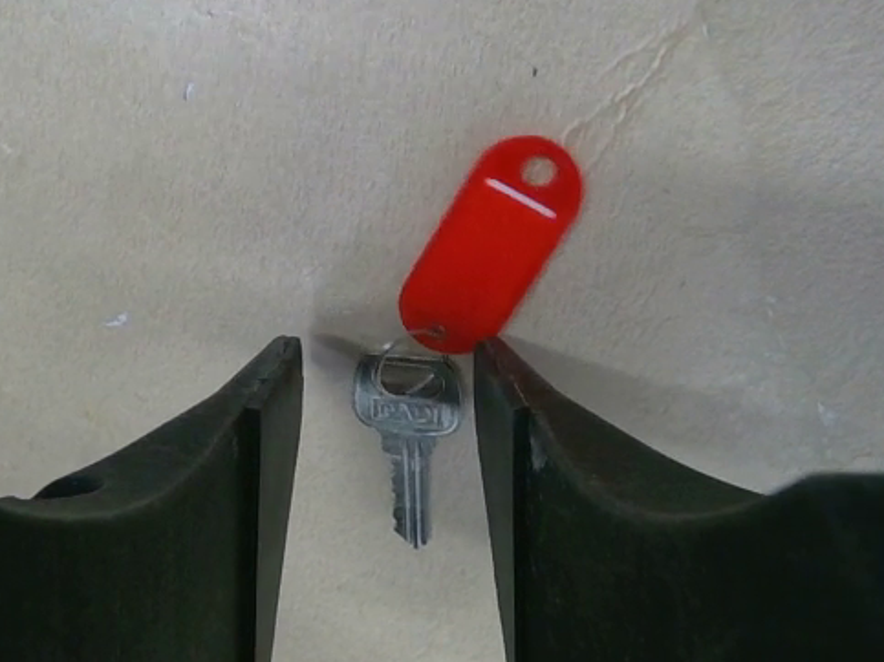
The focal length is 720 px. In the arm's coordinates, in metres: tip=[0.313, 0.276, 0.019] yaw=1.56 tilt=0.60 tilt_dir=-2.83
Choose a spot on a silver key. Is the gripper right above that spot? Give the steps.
Silver key: at (407, 395)
Where the gripper would land: (394, 339)
Error right in the image: about 0.003 m
Error up in the image: about -0.013 m
Image right, in the arm's axes = (cos(yaw), sin(yaw)) = (cos(1.56), sin(1.56)) = (0.011, 1.000)
Image up, in the arm's axes = (-sin(yaw), cos(yaw)) = (-1.000, 0.011)
Move = error right * image right + error up * image up = 0.003 * (0.011, 1.000) + (-0.013) * (-1.000, 0.011) = (0.013, 0.003) m
New position = tip + move = (0.313, 0.276) + (0.013, 0.003) = (0.326, 0.279) m
Distance to move = sqrt(0.013^2 + 0.003^2) = 0.013 m
Lined up (within 0.02 m)? 0.013 < 0.02, so yes
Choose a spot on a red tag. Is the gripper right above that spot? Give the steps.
Red tag: at (517, 203)
Where the gripper would land: (394, 339)
Error right in the image: about 0.025 m
Error up in the image: about 0.032 m
Image right, in the arm's axes = (cos(yaw), sin(yaw)) = (cos(1.56), sin(1.56)) = (0.011, 1.000)
Image up, in the arm's axes = (-sin(yaw), cos(yaw)) = (-1.000, 0.011)
Move = error right * image right + error up * image up = 0.025 * (0.011, 1.000) + 0.032 * (-1.000, 0.011) = (-0.032, 0.025) m
New position = tip + move = (0.313, 0.276) + (-0.032, 0.025) = (0.281, 0.301) m
Distance to move = sqrt((-0.032)^2 + 0.025^2) = 0.041 m
Lined up (within 0.02 m)? 0.041 >= 0.02, so no
